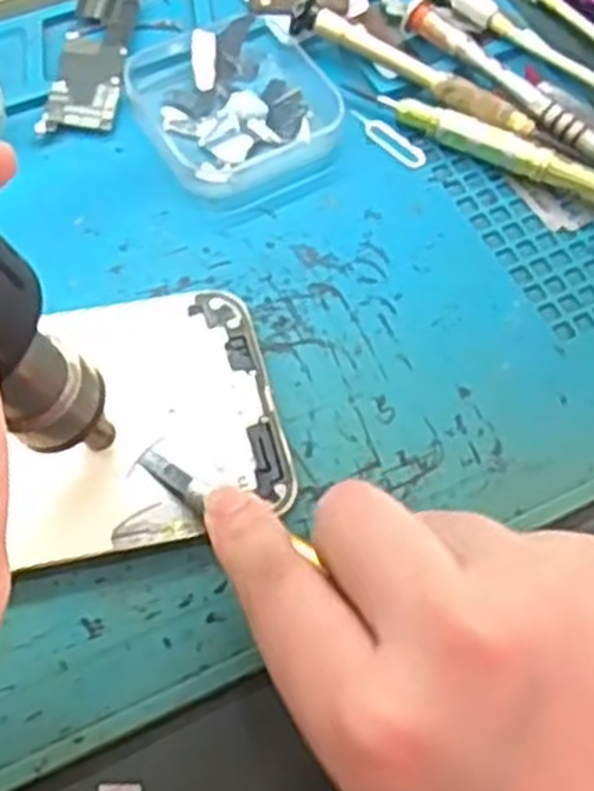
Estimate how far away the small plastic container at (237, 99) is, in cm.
34.9
